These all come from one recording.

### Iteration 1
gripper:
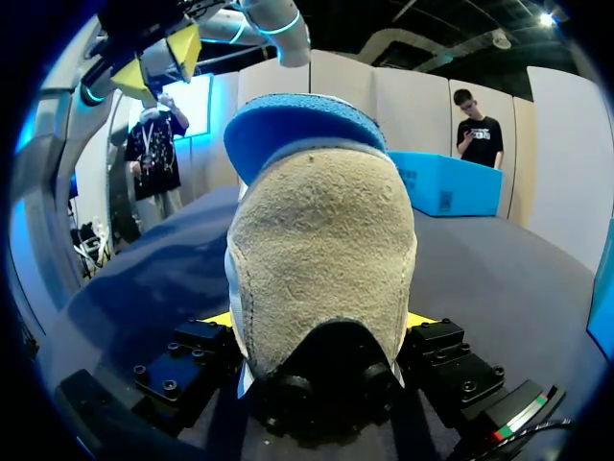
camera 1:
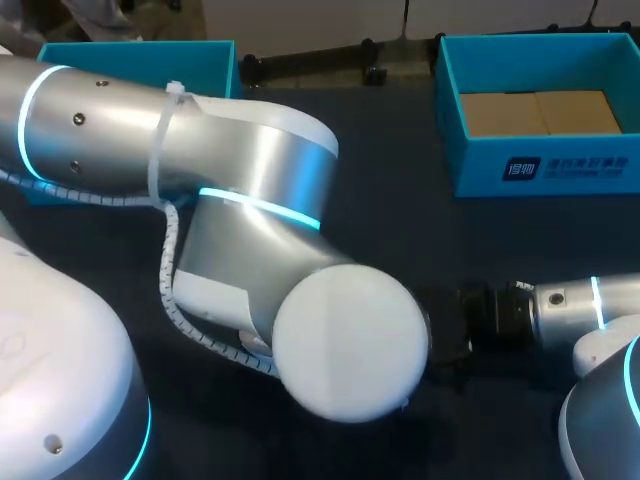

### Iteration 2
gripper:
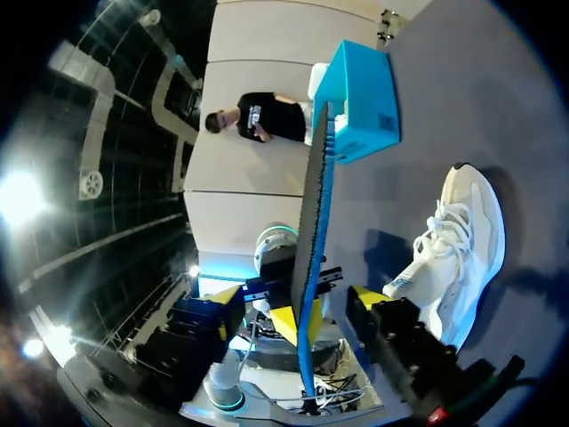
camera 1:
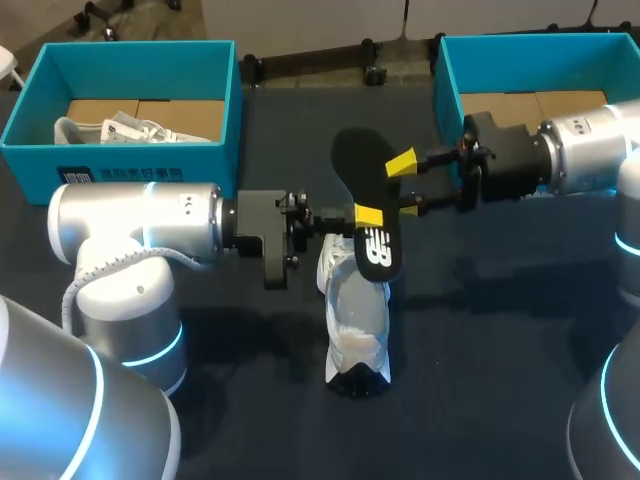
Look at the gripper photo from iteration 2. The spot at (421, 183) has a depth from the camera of 306 millimeters.
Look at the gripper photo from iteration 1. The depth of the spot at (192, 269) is 208 millimeters.
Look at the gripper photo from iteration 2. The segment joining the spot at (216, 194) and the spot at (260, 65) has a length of 1398 millimeters.
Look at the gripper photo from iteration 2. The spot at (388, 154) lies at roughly 416 millimeters from the camera.
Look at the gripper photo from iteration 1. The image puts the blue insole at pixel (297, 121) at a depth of 71 millimeters.
